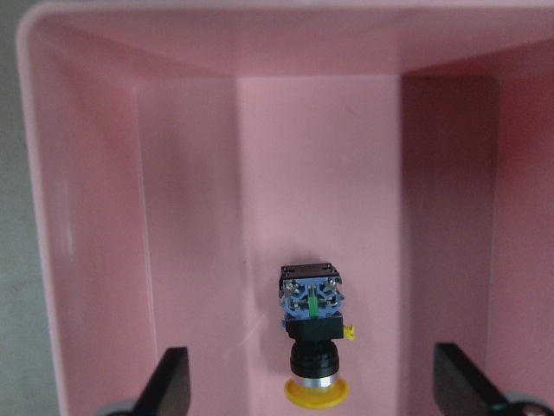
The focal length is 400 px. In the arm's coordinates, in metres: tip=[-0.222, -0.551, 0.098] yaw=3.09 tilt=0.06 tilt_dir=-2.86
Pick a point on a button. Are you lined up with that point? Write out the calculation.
Button: at (313, 337)
Where the gripper would land: (294, 302)
Offset right in the image ≈ 0.010 m
Offset up in the image ≈ -0.020 m
Image right, in the arm's axes = (cos(yaw), sin(yaw)) = (cos(3.09), sin(3.09)) = (-0.999, 0.052)
Image up, in the arm's axes = (-sin(yaw), cos(yaw)) = (-0.052, -0.999)
Move = offset right × image right + offset up × image up = 0.010 × (-0.999, 0.052) + (-0.020) × (-0.052, -0.999) = (-0.009, 0.021) m
New position = tip + move = (-0.222, -0.551) + (-0.009, 0.021) = (-0.231, -0.530) m
Length of the move = √((-0.009)² + 0.021²) = 0.023 m
Lined up (within 0.02 m)? 0.023 ≥ 0.02, so no
